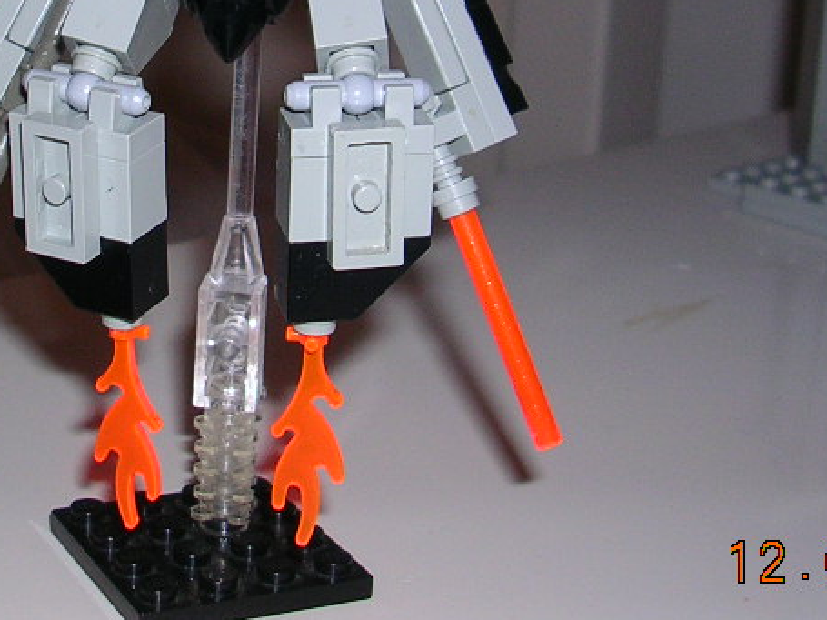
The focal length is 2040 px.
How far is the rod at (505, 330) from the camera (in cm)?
23.6
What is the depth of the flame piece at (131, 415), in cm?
25.3
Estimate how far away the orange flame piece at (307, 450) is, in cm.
24.0
